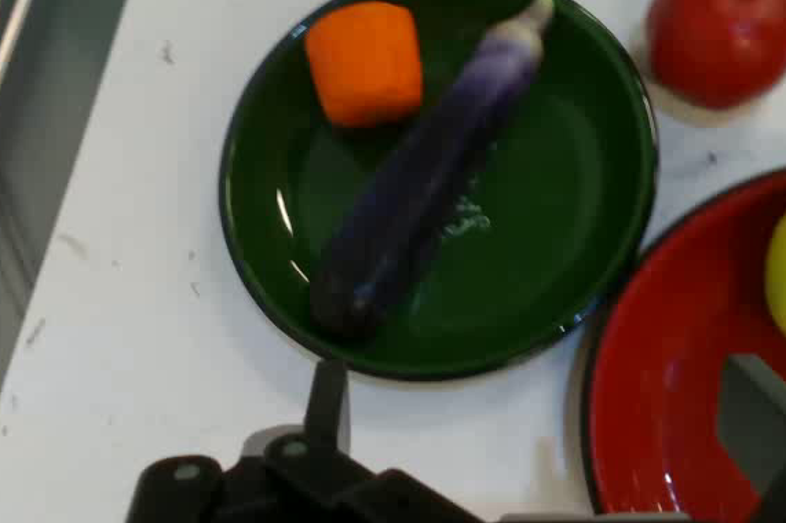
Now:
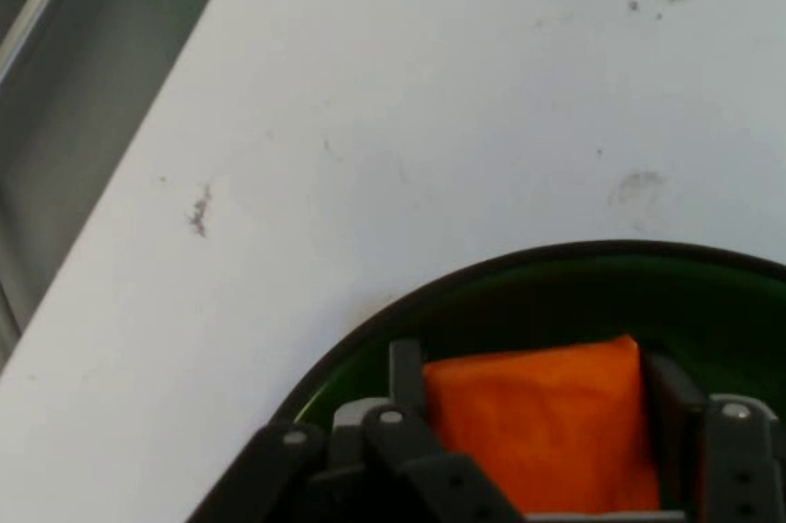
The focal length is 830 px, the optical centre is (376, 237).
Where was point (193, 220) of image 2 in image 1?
[163, 57]
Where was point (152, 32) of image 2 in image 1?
[83, 49]
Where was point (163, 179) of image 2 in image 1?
[141, 43]
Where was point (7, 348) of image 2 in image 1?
[19, 306]
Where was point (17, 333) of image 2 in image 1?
[29, 289]
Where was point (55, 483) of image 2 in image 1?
[123, 208]
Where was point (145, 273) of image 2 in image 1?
[144, 91]
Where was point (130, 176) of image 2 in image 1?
[121, 47]
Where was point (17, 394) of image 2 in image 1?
[87, 174]
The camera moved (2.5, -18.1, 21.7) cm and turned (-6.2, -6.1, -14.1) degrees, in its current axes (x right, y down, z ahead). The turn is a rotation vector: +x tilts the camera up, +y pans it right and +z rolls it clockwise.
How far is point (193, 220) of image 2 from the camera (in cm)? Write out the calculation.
Match in image 1: (163, 57)
Lens distortion: small
Without the rotation = (163, 57) rotated by (6.2, 6.1, 14.1) degrees = (310, -71)
Shift in y = -71 - 220 = -291 px
Pixels from centre = -71 - 237 = -308 px
Depth = (focal length * move down - pixels from centre * move ahead) / shift = (830 * (-18.1) - (-308) * 21.7) / (-291) = (-15023 - (-6683.6)) / (-291) = -8339.4 / (-291) = 28.7 cm
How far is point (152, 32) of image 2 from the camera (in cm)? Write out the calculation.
Match in image 1: (83, 49)
Lens distortion: small
Without the rotation = (83, 49) rotated by (6.2, 6.1, 14.1) degrees = (235, -97)
Shift in y = -97 - 32 = -129 px
Pixels from centre = -97 - 237 = -334 px
Depth = (focal length * move down - pixels from centre * move ahead) / shift = (830 * (-18.1) - (-334) * 21.7) / (-129) = (-15023 - (-7247.8)) / (-129) = -7775.2 / (-129) = 60.3 cm
